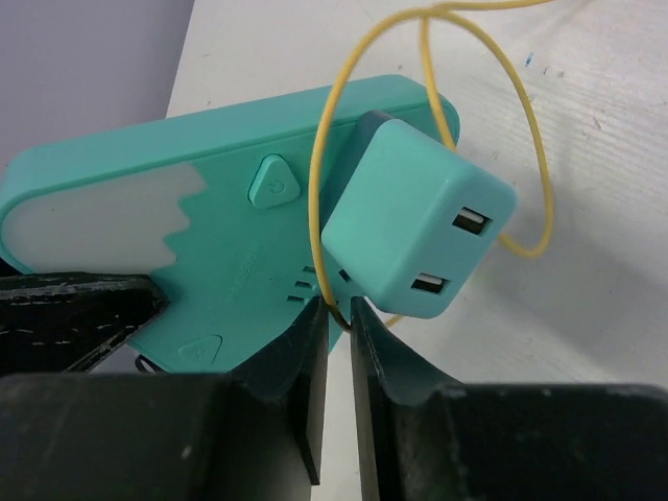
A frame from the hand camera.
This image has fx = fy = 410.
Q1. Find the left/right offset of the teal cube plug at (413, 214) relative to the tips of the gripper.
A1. right: 17 millimeters

